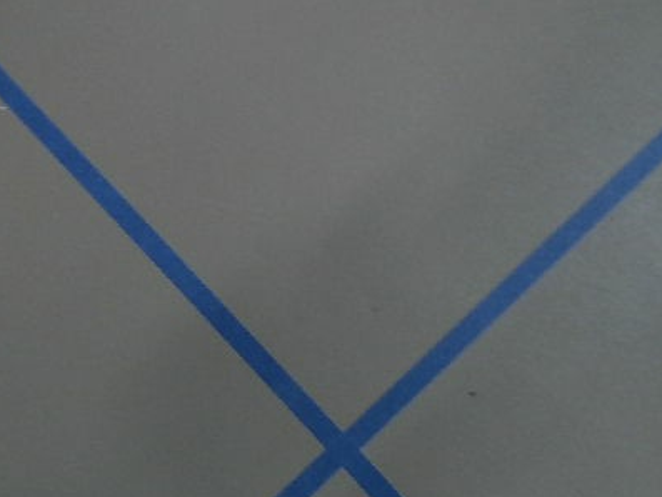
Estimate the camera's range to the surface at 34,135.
35 cm, roughly.
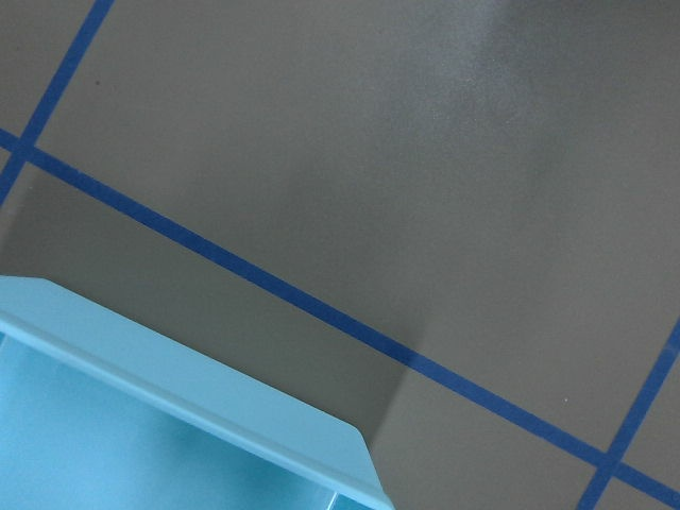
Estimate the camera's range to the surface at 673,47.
30 cm, roughly.
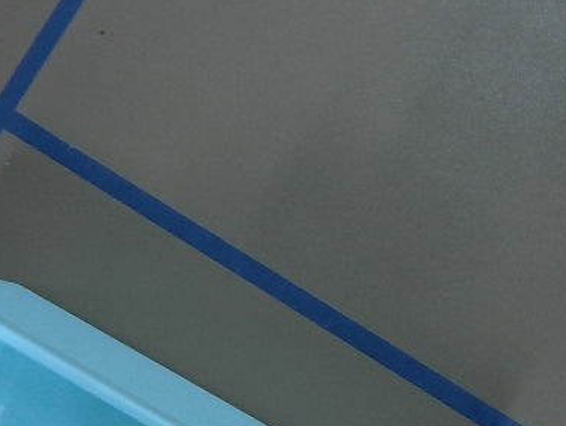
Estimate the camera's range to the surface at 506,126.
31 cm, roughly.
